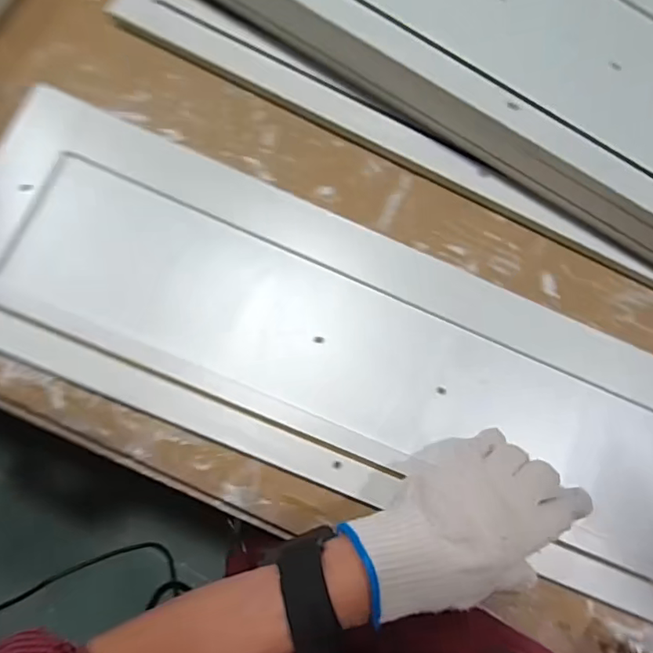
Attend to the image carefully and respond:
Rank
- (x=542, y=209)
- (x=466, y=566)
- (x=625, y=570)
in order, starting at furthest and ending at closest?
(x=542, y=209), (x=625, y=570), (x=466, y=566)

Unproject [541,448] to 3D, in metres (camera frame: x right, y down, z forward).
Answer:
(0.155, 0.087, 0.383)

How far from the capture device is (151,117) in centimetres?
44.3

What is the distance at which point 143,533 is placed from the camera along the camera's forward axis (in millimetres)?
1166

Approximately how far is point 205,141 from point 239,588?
12.41 inches

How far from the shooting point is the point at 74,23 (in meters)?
0.46

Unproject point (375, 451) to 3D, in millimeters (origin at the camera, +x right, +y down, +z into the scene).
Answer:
(34, 86, 380)

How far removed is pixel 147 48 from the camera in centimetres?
45.5

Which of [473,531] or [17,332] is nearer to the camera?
[473,531]

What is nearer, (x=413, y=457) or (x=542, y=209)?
(x=413, y=457)

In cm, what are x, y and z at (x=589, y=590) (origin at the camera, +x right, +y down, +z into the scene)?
(18.6, 18.6, 36.5)

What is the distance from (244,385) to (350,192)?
16.6cm

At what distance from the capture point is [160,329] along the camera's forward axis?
1.299 ft

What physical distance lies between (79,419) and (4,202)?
0.15 m

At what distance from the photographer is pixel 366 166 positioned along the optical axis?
439 millimetres

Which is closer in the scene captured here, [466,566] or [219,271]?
[466,566]

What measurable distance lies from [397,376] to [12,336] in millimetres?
257

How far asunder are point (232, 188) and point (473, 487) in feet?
0.88

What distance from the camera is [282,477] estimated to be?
387 millimetres

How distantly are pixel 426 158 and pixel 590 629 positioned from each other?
1.199 feet

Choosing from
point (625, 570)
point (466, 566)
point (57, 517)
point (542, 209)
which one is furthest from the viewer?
point (57, 517)

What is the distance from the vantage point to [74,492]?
3.828 ft

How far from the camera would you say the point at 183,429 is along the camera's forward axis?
38.9 centimetres
